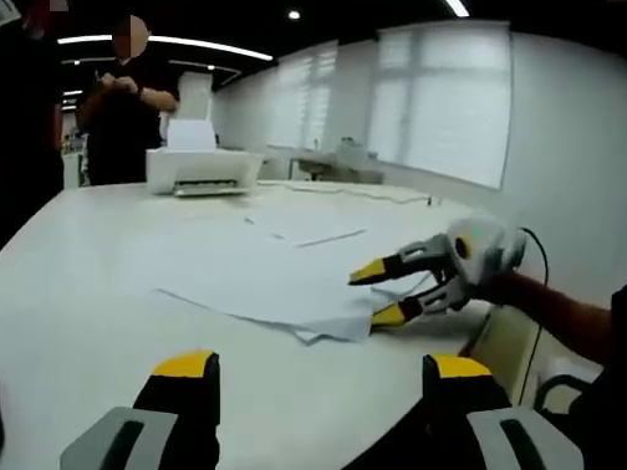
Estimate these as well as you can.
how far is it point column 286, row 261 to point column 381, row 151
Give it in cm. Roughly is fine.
roughly 268cm
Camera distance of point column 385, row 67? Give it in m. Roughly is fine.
roughly 2.57m
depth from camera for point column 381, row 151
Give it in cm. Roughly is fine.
roughly 278cm
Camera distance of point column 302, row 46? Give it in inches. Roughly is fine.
roughly 136in
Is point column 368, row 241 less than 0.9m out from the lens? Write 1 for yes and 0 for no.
1
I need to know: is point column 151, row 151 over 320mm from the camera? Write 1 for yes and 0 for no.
1
